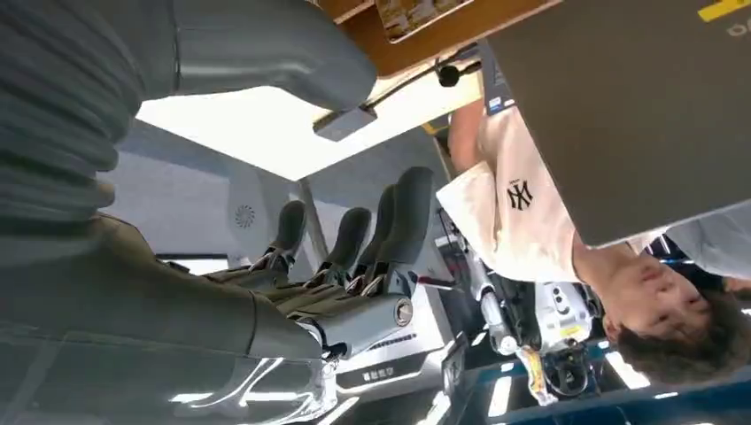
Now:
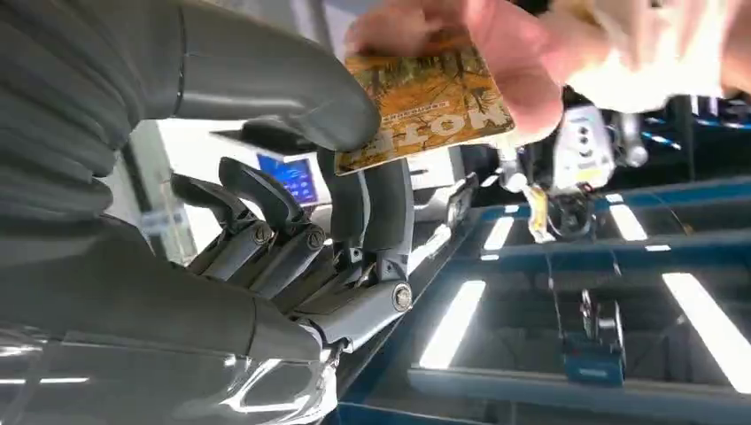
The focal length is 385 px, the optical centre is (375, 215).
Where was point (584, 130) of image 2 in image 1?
[556, 290]
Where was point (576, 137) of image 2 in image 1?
[551, 297]
